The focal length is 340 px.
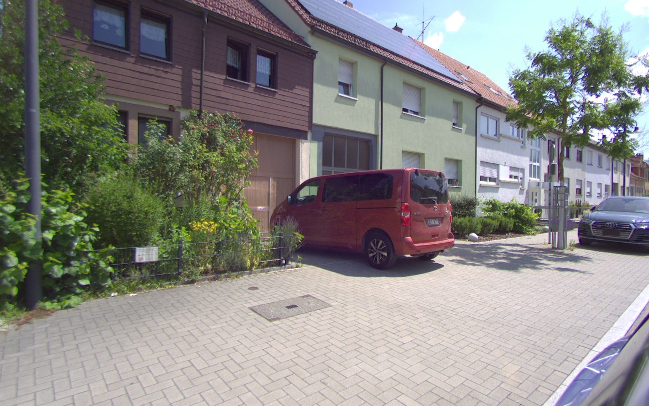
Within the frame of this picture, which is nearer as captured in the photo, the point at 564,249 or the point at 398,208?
the point at 398,208

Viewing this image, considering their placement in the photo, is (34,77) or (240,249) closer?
(34,77)

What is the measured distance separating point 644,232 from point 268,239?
34.6 ft

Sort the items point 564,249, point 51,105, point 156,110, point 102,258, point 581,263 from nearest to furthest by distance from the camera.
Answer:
point 102,258
point 51,105
point 581,263
point 156,110
point 564,249

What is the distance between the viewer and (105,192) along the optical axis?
4799mm

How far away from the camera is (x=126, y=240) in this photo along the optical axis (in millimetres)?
4894

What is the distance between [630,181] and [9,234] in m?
59.2

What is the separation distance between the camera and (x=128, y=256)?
4916 millimetres

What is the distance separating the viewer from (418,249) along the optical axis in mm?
6150

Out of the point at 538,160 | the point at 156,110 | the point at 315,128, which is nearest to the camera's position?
the point at 156,110

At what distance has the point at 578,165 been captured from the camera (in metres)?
30.3

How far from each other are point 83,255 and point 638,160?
216ft

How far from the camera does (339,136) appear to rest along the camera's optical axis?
42.0 feet

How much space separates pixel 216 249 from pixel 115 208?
1929mm

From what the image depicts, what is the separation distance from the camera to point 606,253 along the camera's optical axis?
30.2 feet

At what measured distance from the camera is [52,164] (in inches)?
225

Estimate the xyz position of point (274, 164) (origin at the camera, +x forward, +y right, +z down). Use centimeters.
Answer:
(1102, -163, -121)

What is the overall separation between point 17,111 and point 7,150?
95 centimetres

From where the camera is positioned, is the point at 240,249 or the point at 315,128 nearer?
the point at 240,249

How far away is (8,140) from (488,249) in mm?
10481

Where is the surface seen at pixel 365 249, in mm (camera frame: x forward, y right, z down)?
(6868, 828, 903)

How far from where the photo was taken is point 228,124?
9223 millimetres

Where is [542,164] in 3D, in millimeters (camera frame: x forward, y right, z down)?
(25204, 16101, -2731)
